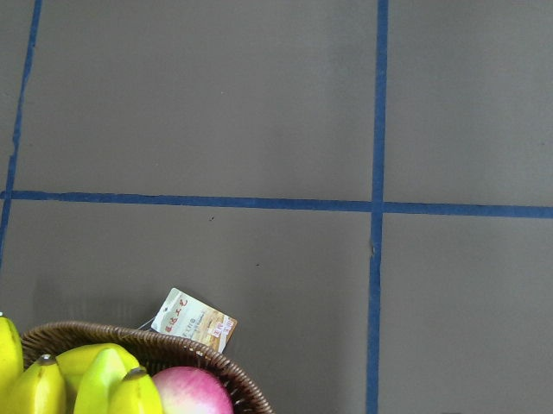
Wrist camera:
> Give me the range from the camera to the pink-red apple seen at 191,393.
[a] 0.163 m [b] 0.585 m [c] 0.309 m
c
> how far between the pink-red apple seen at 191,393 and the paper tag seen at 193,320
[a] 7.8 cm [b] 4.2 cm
a
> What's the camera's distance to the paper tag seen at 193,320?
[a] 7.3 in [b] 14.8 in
b
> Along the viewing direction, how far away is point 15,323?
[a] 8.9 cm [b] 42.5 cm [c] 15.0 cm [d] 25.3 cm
b
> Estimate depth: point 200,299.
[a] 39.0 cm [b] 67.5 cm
a
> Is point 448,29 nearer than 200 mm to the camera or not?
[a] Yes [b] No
b
